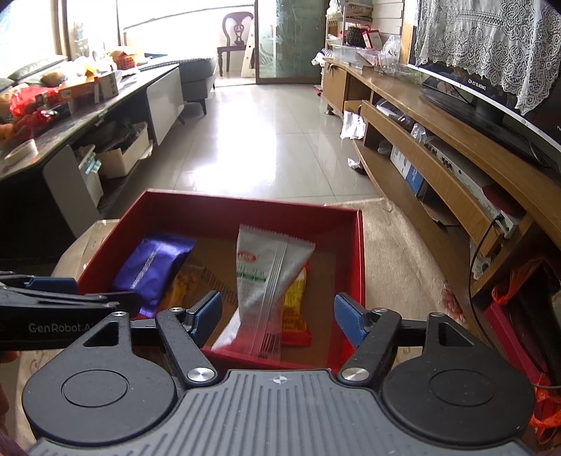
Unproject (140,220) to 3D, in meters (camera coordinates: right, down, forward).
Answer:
(-0.183, -0.021, 0.307)

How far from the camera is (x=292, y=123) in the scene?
139.8 centimetres

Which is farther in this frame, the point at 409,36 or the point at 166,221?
the point at 409,36

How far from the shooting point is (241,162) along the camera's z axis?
105.5cm

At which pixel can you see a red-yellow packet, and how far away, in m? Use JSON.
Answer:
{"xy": [295, 309], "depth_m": 0.247}

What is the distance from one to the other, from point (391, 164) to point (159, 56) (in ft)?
7.274

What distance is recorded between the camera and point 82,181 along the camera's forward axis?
0.467m

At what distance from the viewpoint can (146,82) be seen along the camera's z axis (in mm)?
786

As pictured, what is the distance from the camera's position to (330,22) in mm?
1503

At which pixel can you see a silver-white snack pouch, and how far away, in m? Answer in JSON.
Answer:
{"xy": [268, 277], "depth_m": 0.226}

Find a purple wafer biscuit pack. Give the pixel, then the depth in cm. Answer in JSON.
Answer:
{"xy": [154, 267], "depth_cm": 25.3}

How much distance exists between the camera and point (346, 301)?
0.117m

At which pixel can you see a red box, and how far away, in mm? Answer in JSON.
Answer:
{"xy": [245, 207], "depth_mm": 303}

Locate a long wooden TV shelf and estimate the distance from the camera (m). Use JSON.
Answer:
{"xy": [432, 166], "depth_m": 0.479}

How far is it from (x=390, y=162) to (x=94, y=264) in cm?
88.3

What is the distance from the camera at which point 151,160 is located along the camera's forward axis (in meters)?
1.093

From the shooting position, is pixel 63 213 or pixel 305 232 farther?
pixel 63 213

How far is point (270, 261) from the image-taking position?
0.768ft

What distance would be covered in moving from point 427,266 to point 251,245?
23.2 cm

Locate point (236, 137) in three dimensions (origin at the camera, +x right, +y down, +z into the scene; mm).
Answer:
(-225, -508, 1255)

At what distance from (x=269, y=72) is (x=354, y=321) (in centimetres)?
272.3

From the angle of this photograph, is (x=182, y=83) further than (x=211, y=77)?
No
